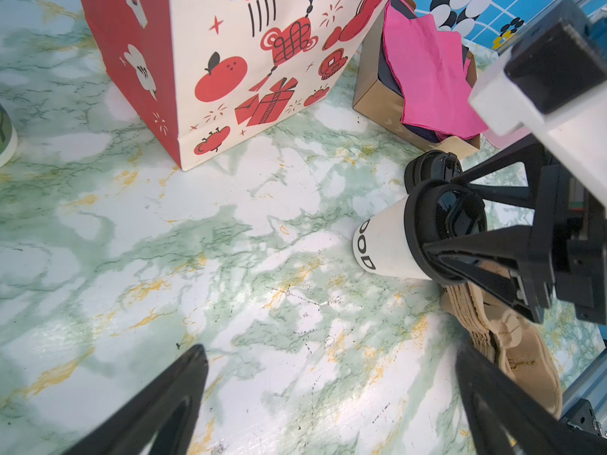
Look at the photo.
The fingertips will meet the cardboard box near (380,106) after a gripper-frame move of 0.075 m to the right, 0.049 m up and 0.318 m forward.
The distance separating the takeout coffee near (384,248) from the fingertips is 0.163 m.
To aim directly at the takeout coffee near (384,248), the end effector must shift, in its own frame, down.
